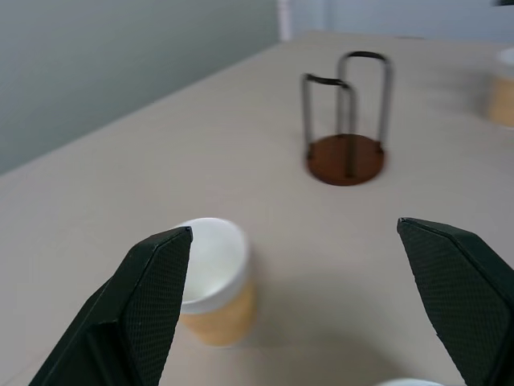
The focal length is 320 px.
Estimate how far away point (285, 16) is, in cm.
90.4
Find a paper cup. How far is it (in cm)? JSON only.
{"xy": [218, 301], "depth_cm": 20.6}
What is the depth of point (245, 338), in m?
0.251
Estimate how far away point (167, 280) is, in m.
0.081
